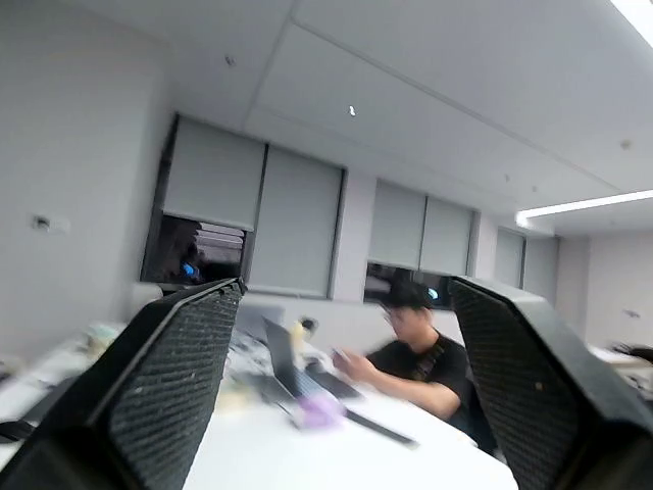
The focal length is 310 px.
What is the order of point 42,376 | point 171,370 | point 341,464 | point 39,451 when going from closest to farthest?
point 39,451, point 171,370, point 341,464, point 42,376

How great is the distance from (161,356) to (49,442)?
0.062 ft

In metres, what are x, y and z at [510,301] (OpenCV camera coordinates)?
(0.038, 0.008, 0.068)

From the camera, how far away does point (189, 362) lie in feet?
0.217

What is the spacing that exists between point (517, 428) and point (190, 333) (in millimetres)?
72

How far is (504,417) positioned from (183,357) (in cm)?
7.2

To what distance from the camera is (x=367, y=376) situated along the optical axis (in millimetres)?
1143

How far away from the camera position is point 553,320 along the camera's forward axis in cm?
6.4

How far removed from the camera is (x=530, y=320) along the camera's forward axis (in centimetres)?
6.3

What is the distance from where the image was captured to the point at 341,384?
1.154 m

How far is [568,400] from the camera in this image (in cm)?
5.2

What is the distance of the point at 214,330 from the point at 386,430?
2.906ft

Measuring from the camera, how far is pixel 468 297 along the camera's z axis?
0.085 meters

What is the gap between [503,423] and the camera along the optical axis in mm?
71

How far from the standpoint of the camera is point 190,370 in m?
0.067

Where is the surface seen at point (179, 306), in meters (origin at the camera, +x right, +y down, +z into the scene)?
(-0.033, 0.009, 0.064)

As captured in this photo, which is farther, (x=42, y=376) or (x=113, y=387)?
(x=42, y=376)

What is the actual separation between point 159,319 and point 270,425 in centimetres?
85.3

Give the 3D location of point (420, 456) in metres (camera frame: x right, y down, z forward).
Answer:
(0.195, 0.450, 0.730)

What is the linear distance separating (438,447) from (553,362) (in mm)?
874

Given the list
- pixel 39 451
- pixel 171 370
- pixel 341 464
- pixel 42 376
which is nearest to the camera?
pixel 39 451

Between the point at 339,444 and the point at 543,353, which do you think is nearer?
the point at 543,353

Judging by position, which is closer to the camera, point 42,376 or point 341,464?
point 341,464
